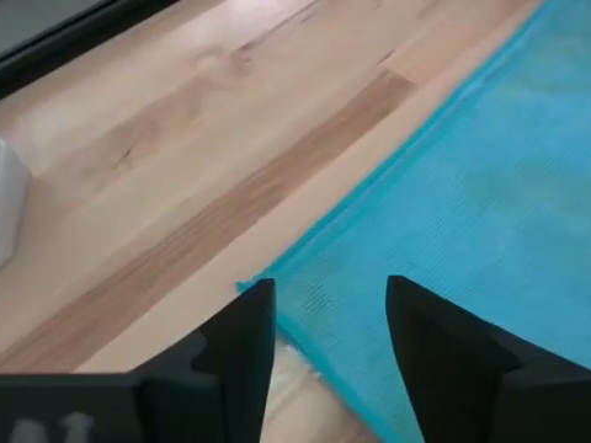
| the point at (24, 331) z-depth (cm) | 20.1 |
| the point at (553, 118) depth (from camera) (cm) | 24.6 |
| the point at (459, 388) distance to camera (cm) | 6.8 |
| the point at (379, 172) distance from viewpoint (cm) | 23.5 |
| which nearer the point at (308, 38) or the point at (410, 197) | point at (410, 197) |
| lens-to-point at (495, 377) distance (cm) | 5.8 |
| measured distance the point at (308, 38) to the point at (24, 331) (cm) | 27.0 |
